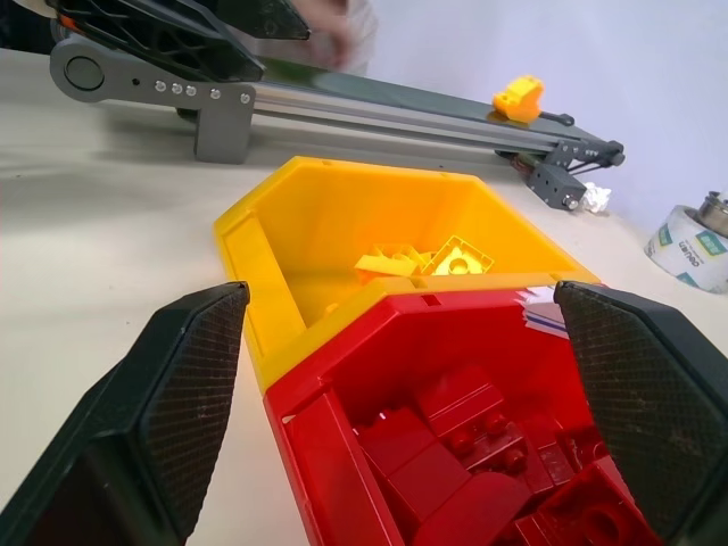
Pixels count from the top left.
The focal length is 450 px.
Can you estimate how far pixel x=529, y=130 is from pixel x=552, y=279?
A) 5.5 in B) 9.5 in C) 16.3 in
C
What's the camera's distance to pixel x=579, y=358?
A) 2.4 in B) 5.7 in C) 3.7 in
C
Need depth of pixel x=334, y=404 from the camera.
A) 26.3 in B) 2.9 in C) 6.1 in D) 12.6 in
C
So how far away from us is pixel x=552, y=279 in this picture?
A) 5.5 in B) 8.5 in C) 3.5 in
B
